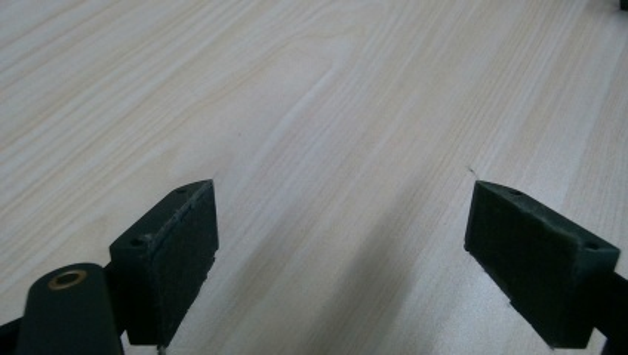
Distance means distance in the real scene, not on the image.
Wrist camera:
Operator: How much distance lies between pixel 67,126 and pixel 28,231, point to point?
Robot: 0.049m
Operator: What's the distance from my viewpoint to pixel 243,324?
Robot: 0.114m
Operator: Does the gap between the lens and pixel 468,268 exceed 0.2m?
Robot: Nope
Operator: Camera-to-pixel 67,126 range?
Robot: 0.144m
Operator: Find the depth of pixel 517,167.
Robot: 0.144m
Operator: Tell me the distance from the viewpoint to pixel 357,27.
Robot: 0.177m
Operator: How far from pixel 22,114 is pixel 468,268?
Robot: 0.206m
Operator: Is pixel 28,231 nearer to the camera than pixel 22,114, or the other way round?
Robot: Pixel 28,231
